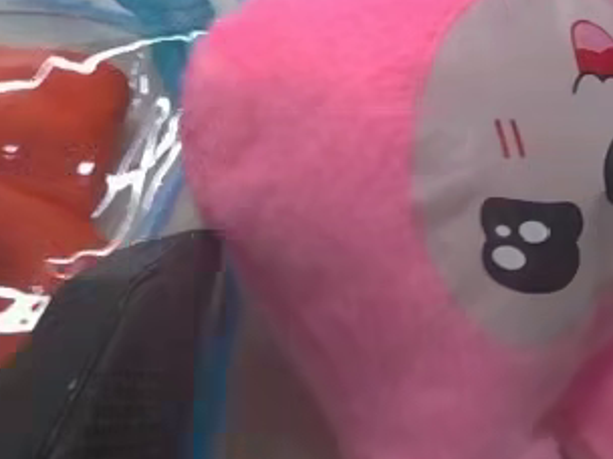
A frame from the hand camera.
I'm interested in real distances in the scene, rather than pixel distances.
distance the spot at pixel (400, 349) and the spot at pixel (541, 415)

Straight line: 2.4 cm.

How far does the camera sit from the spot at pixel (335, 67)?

I'd estimate 9.5 cm.

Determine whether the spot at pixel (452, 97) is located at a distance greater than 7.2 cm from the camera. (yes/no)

Yes

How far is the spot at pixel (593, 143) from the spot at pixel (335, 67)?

My estimate is 3.5 cm.

